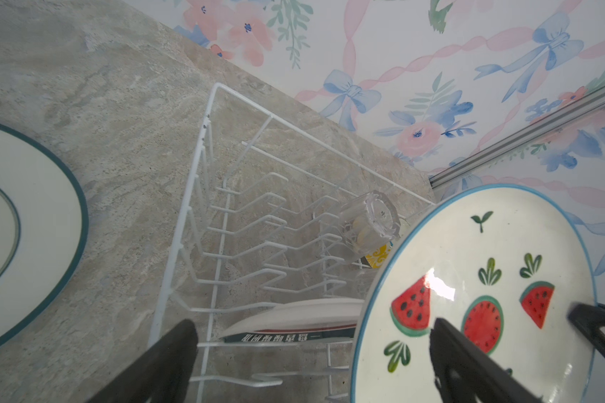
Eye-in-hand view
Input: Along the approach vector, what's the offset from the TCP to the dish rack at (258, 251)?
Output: 188 mm more.
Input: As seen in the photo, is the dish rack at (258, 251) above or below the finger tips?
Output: The dish rack at (258, 251) appears above the finger tips in the photo.
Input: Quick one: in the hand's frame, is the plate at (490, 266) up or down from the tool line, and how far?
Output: Go 29 mm down.
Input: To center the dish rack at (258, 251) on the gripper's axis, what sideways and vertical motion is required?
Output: Move 69 mm left and 116 mm down.
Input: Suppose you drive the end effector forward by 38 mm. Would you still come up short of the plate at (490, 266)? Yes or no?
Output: Yes
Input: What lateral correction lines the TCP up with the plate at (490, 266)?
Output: 123 mm right, approximately.
